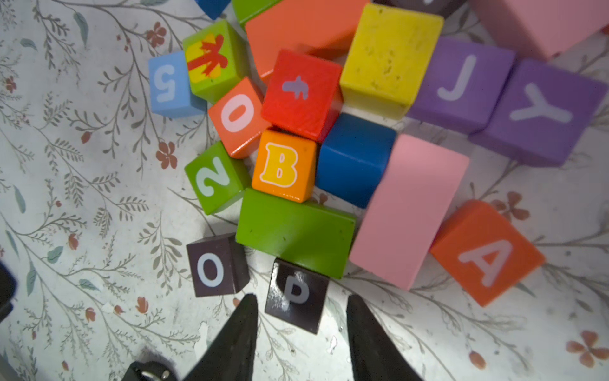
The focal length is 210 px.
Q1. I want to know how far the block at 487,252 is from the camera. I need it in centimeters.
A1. 8.8 cm

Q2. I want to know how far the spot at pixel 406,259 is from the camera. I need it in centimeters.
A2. 9.6 cm

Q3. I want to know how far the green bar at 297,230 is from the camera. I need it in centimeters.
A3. 10.9 cm

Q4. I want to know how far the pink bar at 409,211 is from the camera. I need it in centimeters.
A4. 9.5 cm

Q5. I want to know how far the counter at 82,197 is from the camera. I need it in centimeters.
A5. 17.5 cm

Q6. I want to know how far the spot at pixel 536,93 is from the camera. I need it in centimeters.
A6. 8.2 cm

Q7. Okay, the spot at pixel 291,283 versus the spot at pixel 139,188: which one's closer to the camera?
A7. The spot at pixel 291,283

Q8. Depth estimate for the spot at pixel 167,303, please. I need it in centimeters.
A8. 15.4 cm

